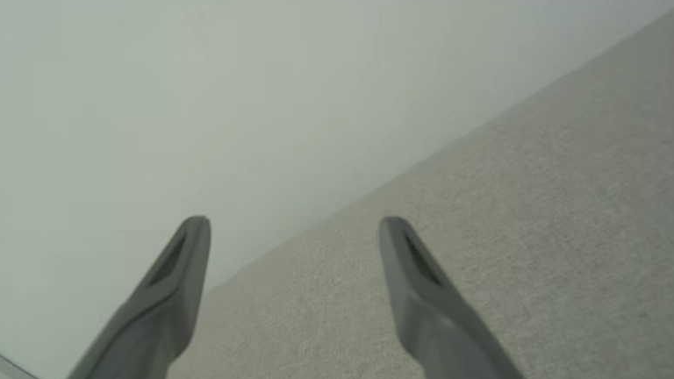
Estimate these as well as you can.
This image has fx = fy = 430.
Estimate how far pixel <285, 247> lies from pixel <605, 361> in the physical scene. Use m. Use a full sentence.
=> Between pixel <605, 361> and pixel <285, 247>, the distance is 0.354 m.
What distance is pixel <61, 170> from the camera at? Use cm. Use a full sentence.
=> The range from the camera to pixel <61, 170> is 68.3 cm.
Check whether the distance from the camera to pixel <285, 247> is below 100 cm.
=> Yes
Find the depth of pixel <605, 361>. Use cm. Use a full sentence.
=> Pixel <605, 361> lies at roughly 19.8 cm from the camera.
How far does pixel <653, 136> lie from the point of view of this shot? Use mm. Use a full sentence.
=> Pixel <653, 136> sits 280 mm from the camera.
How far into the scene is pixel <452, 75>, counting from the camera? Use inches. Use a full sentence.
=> In this image, the depth of pixel <452, 75> is roughly 23.5 in.
